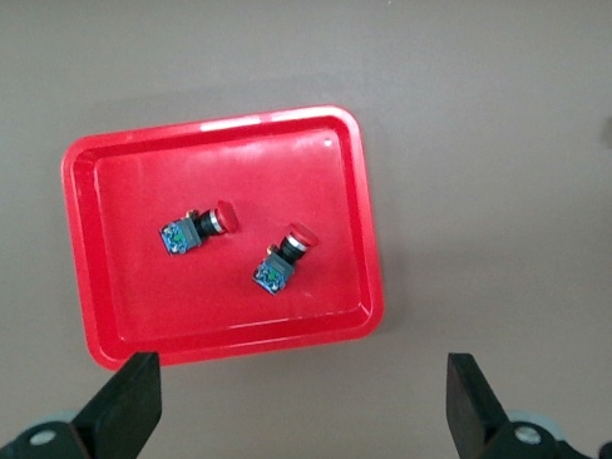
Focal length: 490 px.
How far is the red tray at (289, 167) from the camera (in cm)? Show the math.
Actual size: about 33.3 cm
Opposite edges: (74, 258), (371, 217)
Size in the image = sqrt((371 - 74)^2 + (258 - 217)^2) = 300 px
Depth = focal length * actual size / size in the image = 490 * 33.3 / 300 = 54.4 cm
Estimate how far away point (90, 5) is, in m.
0.56
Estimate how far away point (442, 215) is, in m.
0.57
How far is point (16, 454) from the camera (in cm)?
9.8
